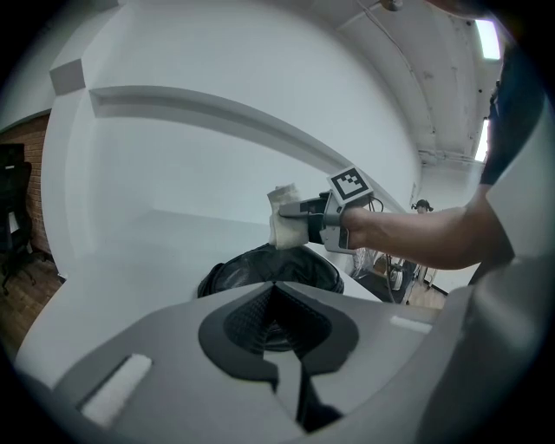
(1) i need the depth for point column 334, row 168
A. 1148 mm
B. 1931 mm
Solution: A
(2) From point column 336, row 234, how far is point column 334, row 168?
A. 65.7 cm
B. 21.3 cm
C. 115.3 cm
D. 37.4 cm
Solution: C
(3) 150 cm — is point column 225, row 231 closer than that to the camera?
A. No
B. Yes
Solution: B
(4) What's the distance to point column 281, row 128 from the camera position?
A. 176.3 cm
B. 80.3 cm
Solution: B
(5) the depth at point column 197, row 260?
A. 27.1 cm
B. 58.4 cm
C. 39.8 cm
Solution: C
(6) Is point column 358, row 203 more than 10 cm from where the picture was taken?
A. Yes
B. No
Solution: A
